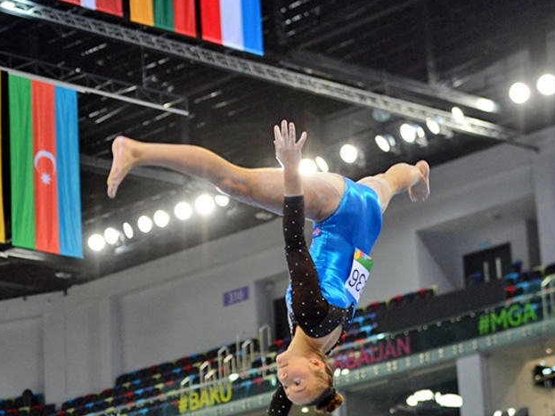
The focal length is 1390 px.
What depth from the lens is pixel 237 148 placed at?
2590cm

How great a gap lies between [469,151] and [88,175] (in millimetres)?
7273

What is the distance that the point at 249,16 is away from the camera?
55.5ft

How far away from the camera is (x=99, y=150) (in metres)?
25.9

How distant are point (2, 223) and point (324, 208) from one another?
11.6 m

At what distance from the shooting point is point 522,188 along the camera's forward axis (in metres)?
25.5

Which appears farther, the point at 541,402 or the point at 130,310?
the point at 130,310

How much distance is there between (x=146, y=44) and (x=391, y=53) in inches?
245

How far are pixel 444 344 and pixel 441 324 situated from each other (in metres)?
0.33

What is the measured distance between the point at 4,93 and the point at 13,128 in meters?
0.51

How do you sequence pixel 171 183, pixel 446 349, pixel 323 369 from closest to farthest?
pixel 323 369
pixel 446 349
pixel 171 183

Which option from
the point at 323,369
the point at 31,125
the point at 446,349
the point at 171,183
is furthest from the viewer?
the point at 171,183

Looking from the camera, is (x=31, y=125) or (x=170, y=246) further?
(x=170, y=246)

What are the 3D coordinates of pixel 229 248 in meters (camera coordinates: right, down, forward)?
(-1.02, 0.87, 29.50)

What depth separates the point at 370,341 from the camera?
23.2 meters

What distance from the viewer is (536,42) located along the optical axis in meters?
23.4

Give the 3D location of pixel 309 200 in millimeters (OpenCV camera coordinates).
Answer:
(148, -33, 6416)

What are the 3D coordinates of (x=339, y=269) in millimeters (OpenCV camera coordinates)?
(292, 288, 6519)

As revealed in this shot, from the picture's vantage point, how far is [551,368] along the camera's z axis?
24105 mm

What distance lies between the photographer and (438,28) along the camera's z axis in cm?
2287

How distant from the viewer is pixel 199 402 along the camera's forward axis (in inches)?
1005

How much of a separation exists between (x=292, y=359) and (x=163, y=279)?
24668 mm

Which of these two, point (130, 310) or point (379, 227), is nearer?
point (379, 227)
